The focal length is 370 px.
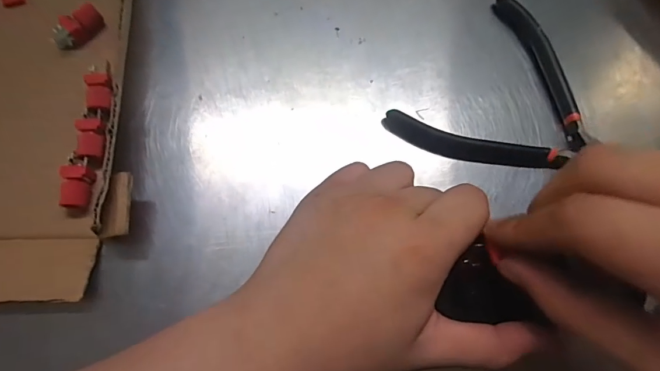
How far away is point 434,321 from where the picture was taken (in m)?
0.17

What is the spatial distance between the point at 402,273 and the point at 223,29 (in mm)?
284

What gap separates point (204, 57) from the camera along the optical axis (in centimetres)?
32.3

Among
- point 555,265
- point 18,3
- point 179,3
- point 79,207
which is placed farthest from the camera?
point 179,3

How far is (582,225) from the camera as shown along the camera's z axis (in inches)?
5.05

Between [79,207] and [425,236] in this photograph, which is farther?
[79,207]

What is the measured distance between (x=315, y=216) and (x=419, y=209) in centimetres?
4.8

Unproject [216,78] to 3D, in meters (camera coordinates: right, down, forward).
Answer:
(-0.104, -0.097, 0.331)

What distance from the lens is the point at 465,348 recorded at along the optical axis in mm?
170

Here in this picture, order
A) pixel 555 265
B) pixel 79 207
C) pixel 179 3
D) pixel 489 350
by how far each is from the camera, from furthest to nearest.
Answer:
pixel 179 3, pixel 79 207, pixel 489 350, pixel 555 265

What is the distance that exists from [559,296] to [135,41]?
282 millimetres

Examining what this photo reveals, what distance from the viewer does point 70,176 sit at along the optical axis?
19.6 centimetres

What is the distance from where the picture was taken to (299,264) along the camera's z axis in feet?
0.55

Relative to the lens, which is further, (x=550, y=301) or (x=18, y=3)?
(x=18, y=3)

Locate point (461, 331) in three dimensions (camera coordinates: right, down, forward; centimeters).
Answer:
(5.8, 6.5, 17.2)

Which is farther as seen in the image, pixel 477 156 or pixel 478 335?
pixel 477 156

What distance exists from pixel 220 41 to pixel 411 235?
270 millimetres

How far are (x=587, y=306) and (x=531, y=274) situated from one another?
0.067 ft

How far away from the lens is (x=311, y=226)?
176 millimetres

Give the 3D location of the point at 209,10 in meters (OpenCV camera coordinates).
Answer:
(-0.107, -0.155, 0.320)

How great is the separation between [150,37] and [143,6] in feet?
0.07

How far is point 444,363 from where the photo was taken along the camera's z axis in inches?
6.58

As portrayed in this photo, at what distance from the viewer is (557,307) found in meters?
0.15
